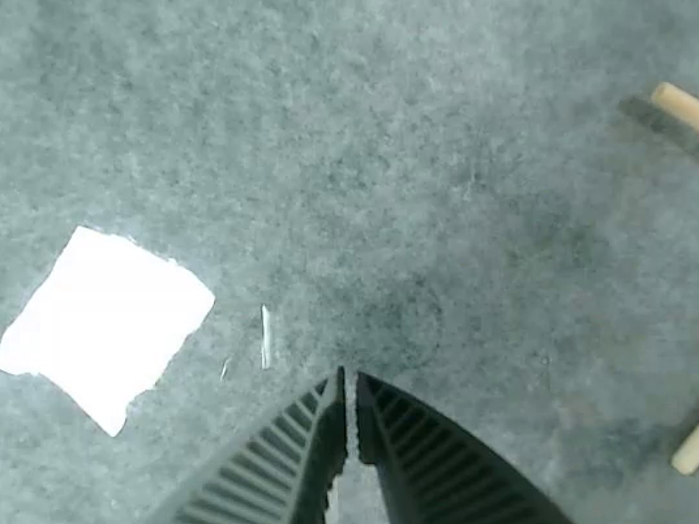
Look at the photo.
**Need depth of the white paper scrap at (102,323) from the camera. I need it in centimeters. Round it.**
14 centimeters.

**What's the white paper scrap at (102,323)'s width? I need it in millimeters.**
About 33 millimeters, judging by the image.

